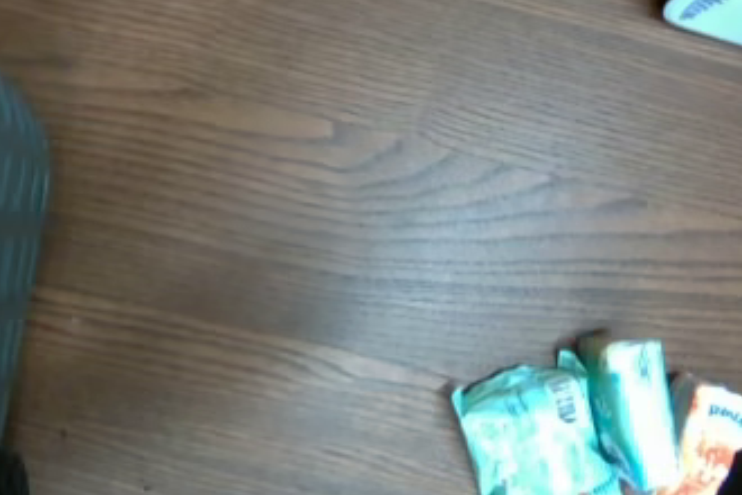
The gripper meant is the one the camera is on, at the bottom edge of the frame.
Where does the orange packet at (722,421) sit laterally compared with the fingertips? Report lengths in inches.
Should be 7.7 in right.
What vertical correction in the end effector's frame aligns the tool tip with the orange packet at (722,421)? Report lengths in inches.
Move 7.8 in down.
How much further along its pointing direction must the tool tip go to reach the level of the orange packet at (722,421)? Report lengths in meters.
0.237 m.
